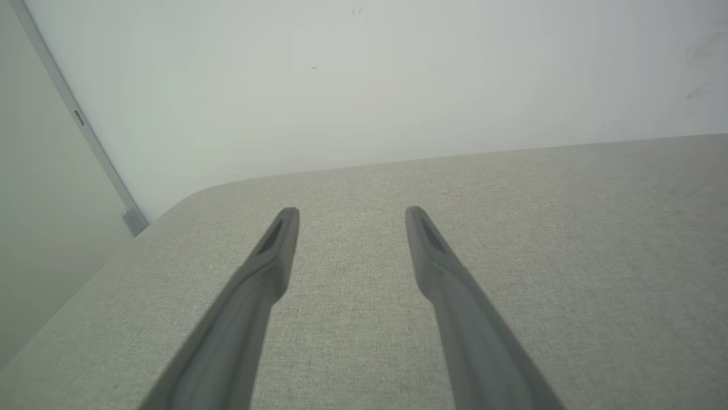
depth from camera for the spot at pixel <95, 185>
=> approx. 70.6 centimeters
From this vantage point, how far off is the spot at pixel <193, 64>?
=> approx. 61.3 centimeters
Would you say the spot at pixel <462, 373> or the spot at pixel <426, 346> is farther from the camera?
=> the spot at pixel <426, 346>
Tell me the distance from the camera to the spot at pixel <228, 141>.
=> approx. 70.5 centimeters
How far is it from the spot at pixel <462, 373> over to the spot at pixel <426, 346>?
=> approx. 16.3 centimeters
